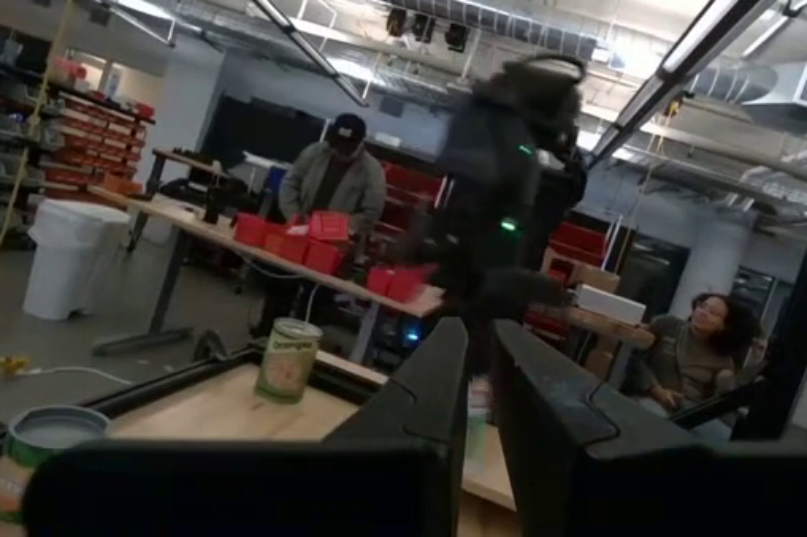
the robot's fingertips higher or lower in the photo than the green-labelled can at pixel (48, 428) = Higher
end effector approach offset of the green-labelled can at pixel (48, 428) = 0.217 meters
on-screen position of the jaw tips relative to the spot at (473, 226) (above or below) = Below
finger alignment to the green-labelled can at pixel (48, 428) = Left by 0.304 meters, then down by 0.197 meters
